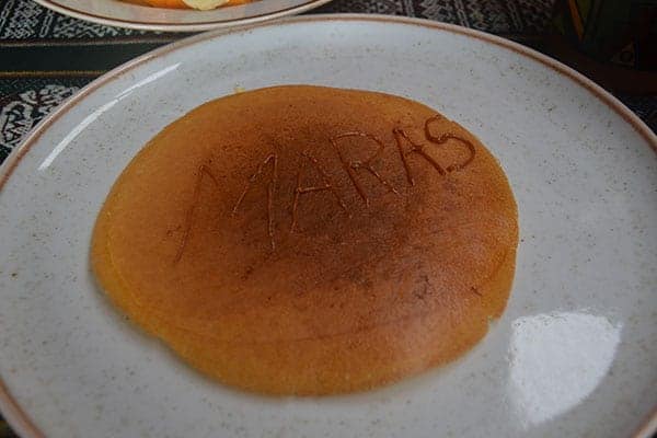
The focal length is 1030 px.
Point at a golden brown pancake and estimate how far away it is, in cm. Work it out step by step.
Position in the image: (309, 240)
Opposite edges: (95, 240), (516, 240)
Apparent span = 516 - 95 = 421 px
True span ≈ 15.0 cm
Distance = focal length * true span / apparent span = 1030 * 15.0 / 421 = 36.7 cm
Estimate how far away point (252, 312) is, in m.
0.348
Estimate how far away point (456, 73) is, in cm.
44.1
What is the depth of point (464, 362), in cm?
34.3
